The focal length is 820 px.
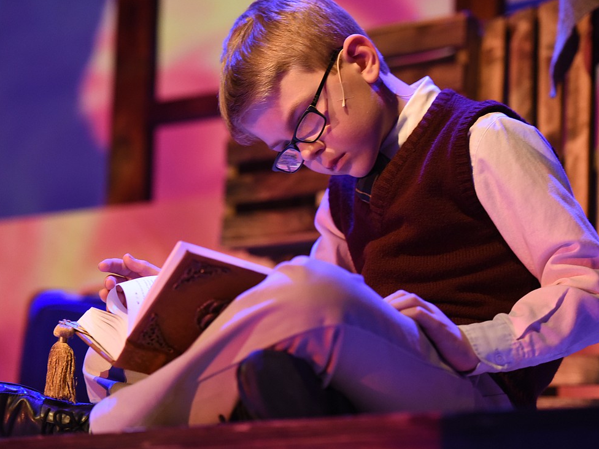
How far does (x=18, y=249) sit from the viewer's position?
4.32 m

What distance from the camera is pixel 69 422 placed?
1316 mm

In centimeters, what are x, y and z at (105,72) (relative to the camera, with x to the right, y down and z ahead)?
(-104, -82, 441)

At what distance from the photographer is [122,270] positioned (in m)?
1.48

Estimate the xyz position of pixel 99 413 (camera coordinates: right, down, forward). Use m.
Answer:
(-0.28, 0.26, 1.15)

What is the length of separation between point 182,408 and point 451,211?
606mm

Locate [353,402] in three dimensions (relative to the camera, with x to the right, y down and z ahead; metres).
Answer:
(0.07, 0.24, 1.11)

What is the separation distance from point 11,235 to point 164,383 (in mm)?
3558

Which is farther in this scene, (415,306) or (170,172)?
(170,172)

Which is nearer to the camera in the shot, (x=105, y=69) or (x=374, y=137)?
(x=374, y=137)

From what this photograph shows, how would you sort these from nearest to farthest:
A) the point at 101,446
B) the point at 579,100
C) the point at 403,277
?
the point at 101,446 → the point at 403,277 → the point at 579,100

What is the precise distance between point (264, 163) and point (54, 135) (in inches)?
73.9

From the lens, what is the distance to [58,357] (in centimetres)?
137

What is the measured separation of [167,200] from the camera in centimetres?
394

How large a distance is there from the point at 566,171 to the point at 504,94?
1.26ft

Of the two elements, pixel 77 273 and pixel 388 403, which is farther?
pixel 77 273

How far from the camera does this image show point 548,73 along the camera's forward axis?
2422mm

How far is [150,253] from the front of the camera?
3.92 m

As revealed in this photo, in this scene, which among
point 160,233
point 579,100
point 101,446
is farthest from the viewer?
point 160,233

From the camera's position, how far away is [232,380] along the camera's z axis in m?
1.07

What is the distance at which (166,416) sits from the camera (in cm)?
109

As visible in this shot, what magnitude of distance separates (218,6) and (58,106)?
1.11 meters

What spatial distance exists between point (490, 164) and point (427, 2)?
2208 mm
